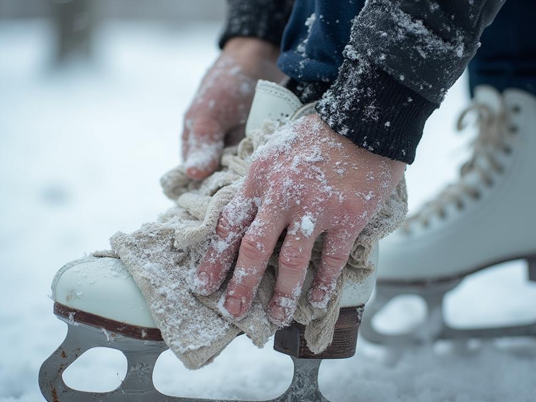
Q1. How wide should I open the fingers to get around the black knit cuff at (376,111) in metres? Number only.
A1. 0.080

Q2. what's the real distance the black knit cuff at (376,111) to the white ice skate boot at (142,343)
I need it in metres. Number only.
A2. 0.268

